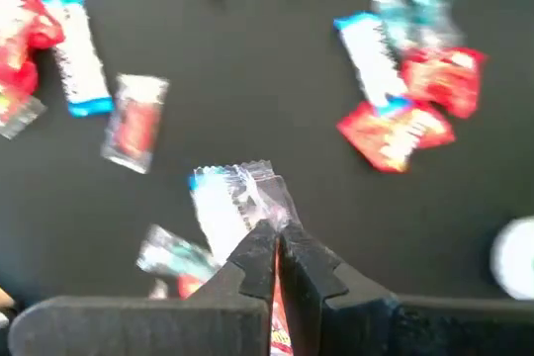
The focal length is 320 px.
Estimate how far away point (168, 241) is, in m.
0.28
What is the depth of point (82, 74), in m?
0.25
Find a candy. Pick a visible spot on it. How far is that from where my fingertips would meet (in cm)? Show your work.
Where the fingertips would meet: at (278, 236), depth ≈ 11.0 cm
Candy: at (89, 99), depth ≈ 25.6 cm
Ahead = object depth − fingertip depth = 25.6 − 11.0 = 14.6 cm
Right of the fingertips ≈ -13.8 cm
Down from the fingertips ≈ -8.5 cm
Total distance = √(ahead² + right² + down²) = √(14.6² + (-13.8)² + (-8.5)²) = 21.8 cm
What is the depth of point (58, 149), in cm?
26.2
